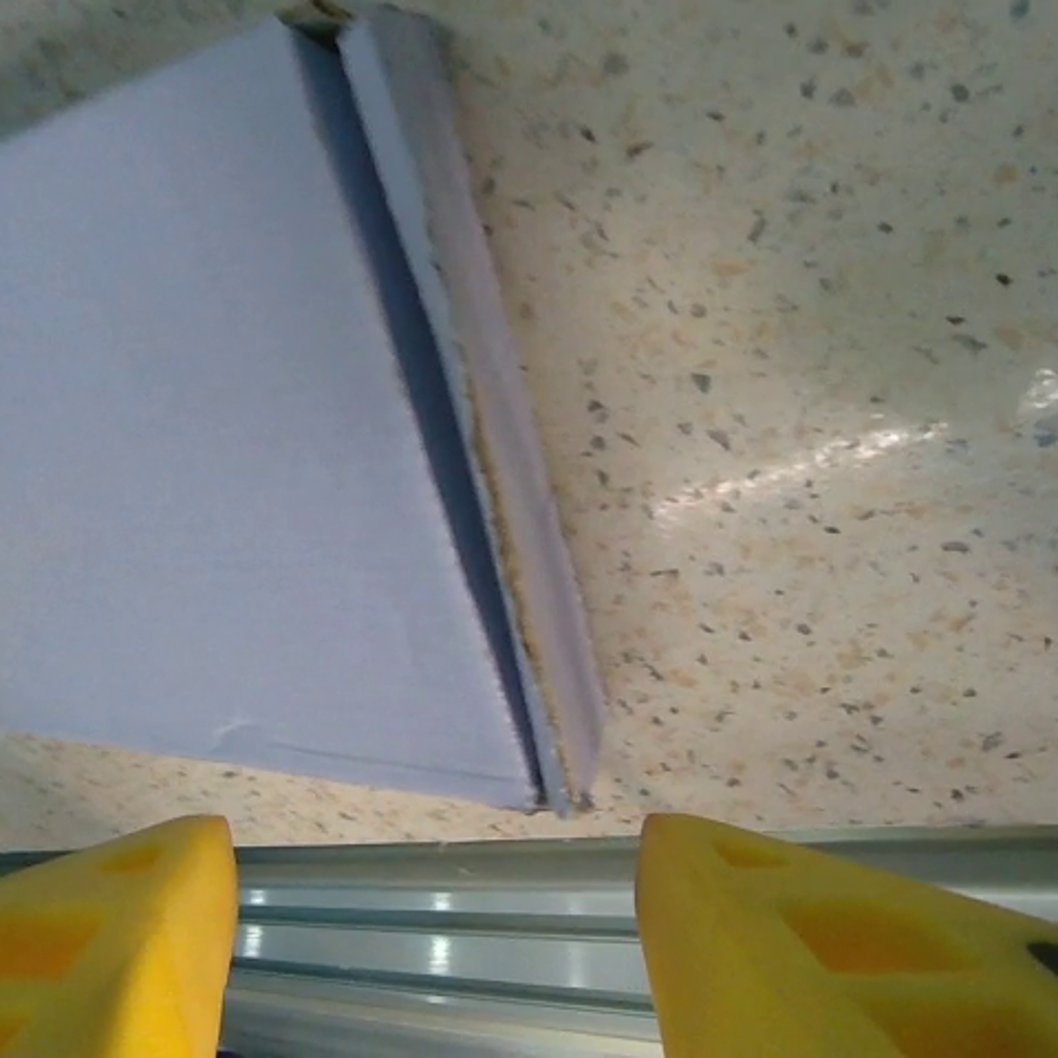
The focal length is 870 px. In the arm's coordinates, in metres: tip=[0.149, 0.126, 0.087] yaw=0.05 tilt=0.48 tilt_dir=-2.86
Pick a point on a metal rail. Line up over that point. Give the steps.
Metal rail: at (596, 915)
Spot straight below the gripper: (637, 514)
Offset right in the picture ≈ 0.004 m
Offset up in the picture ≈ -0.118 m
Picture right, in the arm's axes = (cos(yaw), sin(yaw)) = (cos(0.05), sin(0.05)) = (0.999, 0.050)
Picture up, in the arm's axes = (-sin(yaw), cos(yaw)) = (-0.050, 0.999)
Move = offset right × picture right + offset up × picture up = 0.004 × (0.999, 0.050) + (-0.118) × (-0.050, 0.999) = (0.010, -0.118) m
Target = tip + move = (0.149, 0.126) + (0.010, -0.118) = (0.159, 0.008) m
Length of the move = √(0.010² + (-0.118)²) = 0.118 m
Lined up to begin with (within 0.02 m)? 0.118 ≥ 0.02, so no
